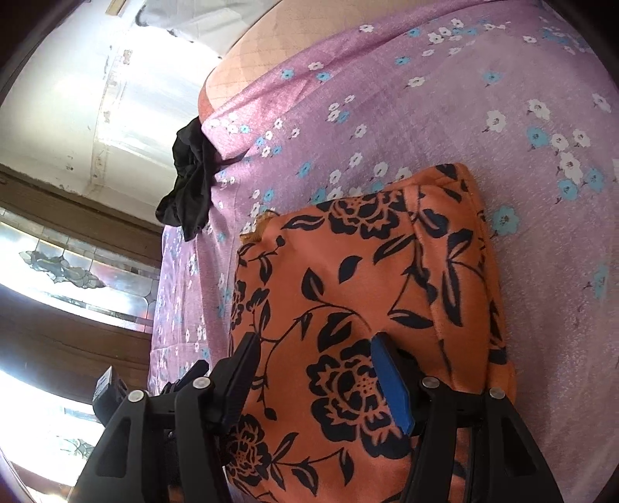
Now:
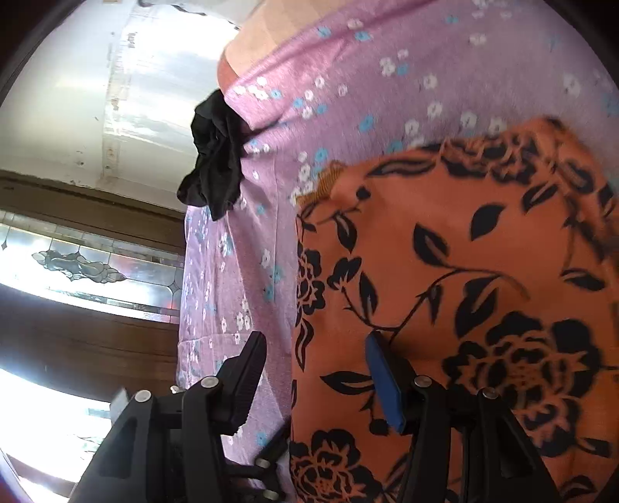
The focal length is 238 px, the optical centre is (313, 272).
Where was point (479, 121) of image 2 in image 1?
[388, 171]
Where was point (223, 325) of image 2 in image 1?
[186, 336]
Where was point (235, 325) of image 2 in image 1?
[196, 336]
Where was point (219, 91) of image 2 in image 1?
[198, 120]
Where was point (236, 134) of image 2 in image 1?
[210, 163]
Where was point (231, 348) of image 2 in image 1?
[192, 355]
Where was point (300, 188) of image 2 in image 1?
[249, 224]
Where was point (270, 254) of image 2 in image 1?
[224, 277]
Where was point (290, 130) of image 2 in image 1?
[251, 167]
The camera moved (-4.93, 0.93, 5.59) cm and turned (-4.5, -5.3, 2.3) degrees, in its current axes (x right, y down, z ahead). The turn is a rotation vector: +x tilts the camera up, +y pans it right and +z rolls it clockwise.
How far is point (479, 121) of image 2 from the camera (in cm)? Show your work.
Same point in image 1: (388, 171)
Lens distortion: too large to triangulate
Depth: about 12.4 cm
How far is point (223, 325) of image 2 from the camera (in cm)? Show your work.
Same point in image 1: (186, 336)
Lens distortion: too large to triangulate
Depth: about 38.4 cm
